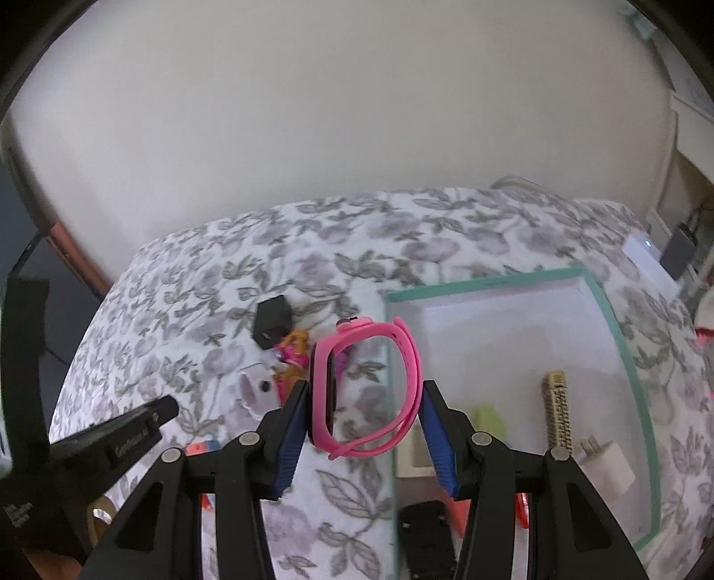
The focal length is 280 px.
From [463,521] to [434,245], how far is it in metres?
0.30

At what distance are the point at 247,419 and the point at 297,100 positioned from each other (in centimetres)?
47.8

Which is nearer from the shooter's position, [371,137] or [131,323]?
[371,137]

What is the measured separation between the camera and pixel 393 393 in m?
0.24

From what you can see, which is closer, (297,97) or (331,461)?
(331,461)

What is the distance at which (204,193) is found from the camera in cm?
52.8

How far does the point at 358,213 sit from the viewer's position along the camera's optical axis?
41.6 cm

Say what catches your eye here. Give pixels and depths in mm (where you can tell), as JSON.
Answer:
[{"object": "small doll", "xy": [295, 353], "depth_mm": 260}, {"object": "floral cloth", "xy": [179, 290], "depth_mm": 427}, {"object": "teal-edged box", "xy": [625, 357]}, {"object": "patterned stick", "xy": [558, 411], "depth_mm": 167}, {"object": "white plug", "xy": [607, 460]}]

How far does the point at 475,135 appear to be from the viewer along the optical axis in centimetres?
34.5

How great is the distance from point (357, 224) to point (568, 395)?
0.35m

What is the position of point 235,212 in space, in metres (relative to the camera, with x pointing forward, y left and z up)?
(0.558, 0.294, 0.238)

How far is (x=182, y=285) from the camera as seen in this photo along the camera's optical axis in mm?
433

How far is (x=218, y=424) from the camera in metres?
0.25

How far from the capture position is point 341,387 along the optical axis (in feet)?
0.83

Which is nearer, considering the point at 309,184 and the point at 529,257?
the point at 529,257

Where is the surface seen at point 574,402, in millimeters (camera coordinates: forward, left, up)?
(181, -189, -78)

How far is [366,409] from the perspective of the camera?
0.23 meters

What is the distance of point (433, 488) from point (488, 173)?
0.46m
